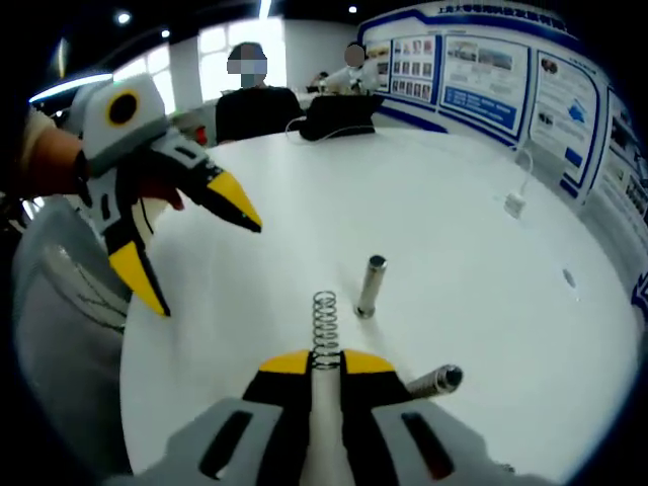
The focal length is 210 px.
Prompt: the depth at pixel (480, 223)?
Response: I'd estimate 25 cm.

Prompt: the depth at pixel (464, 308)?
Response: I'd estimate 16 cm.

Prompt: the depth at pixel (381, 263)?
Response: I'd estimate 12 cm.

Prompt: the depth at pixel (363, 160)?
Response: I'd estimate 39 cm.

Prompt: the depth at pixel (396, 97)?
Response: I'd estimate 273 cm.

